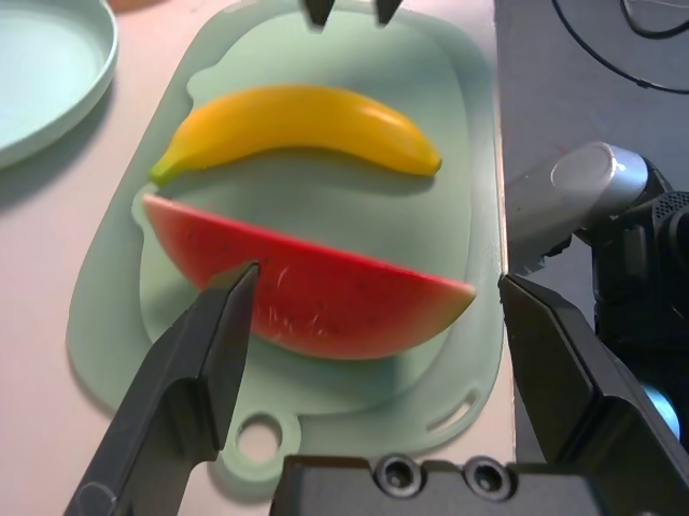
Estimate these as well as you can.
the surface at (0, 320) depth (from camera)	0.20 m
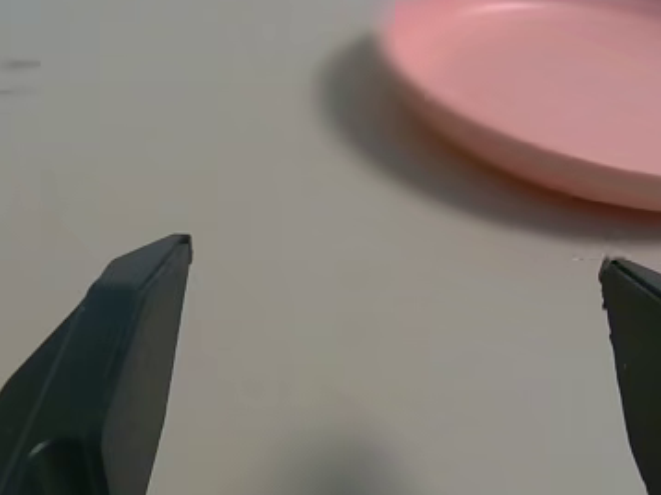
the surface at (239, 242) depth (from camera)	0.21 m
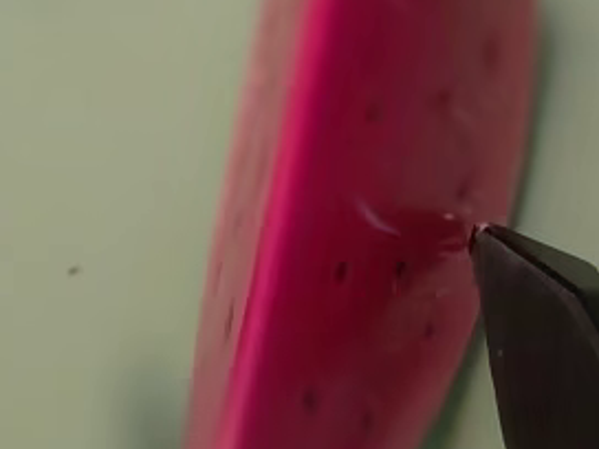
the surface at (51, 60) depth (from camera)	0.18 m
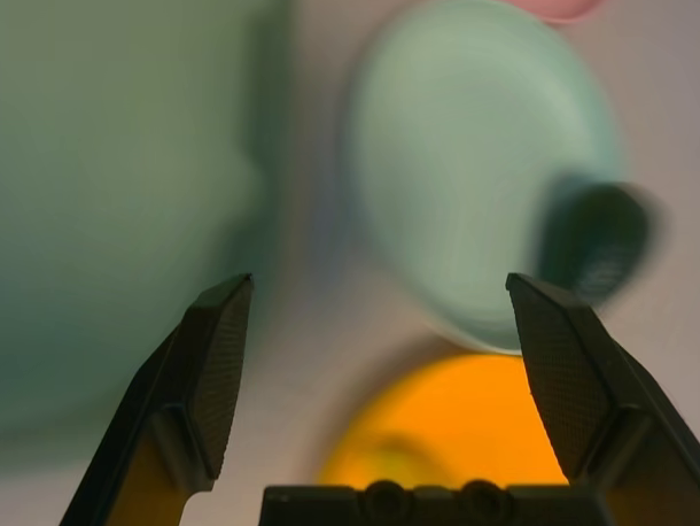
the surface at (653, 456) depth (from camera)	0.07 m
